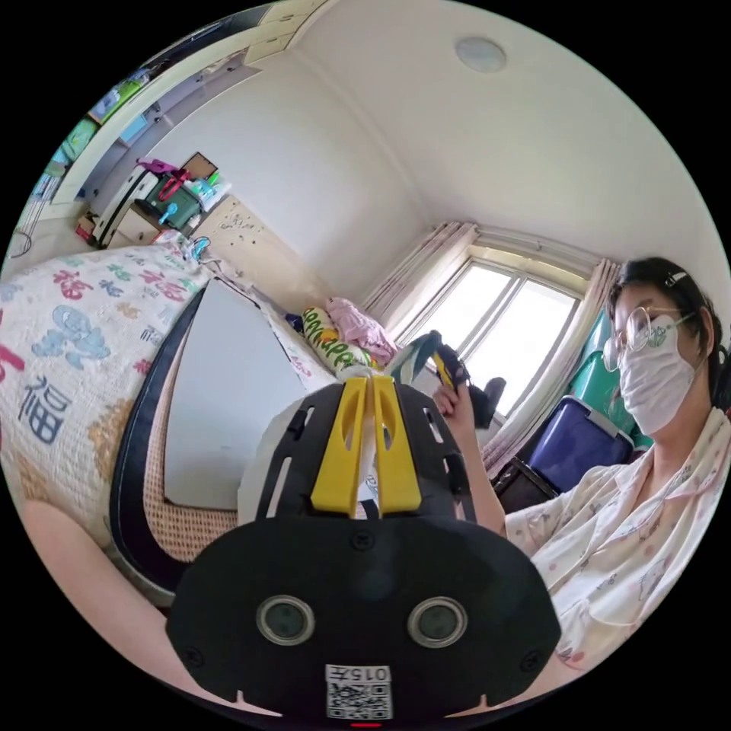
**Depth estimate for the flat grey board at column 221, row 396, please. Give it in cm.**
Its depth is about 55.6cm.

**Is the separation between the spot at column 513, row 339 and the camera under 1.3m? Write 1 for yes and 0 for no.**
0

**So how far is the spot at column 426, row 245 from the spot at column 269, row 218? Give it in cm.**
About 277.7cm.

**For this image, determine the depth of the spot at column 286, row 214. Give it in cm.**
254.0cm.

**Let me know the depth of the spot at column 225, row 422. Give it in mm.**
Around 486mm.

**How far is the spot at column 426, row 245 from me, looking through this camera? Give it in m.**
I'd say 3.574m.

